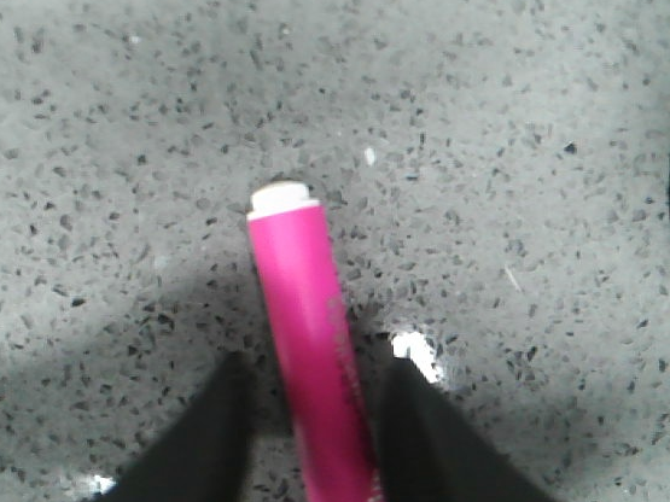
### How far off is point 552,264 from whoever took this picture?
13.7 centimeters or so.

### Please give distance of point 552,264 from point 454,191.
Looks like 2.8 centimeters.

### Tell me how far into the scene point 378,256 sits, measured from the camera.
Around 13.2 centimeters.

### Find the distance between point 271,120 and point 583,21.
7.6 centimeters

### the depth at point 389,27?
Estimated at 13.2 centimeters.

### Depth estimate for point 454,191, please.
About 13.4 centimeters.

